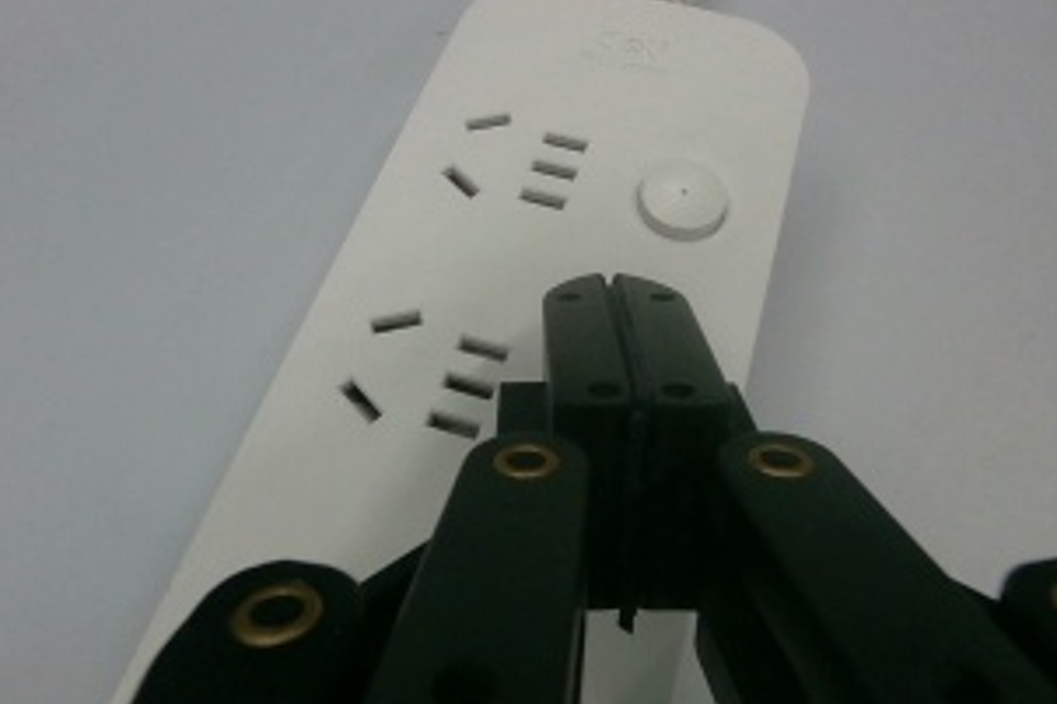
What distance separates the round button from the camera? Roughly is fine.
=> 13 cm
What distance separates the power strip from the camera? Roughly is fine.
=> 12 cm
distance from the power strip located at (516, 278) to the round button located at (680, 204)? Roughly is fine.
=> 3 cm
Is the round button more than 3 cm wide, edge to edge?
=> No
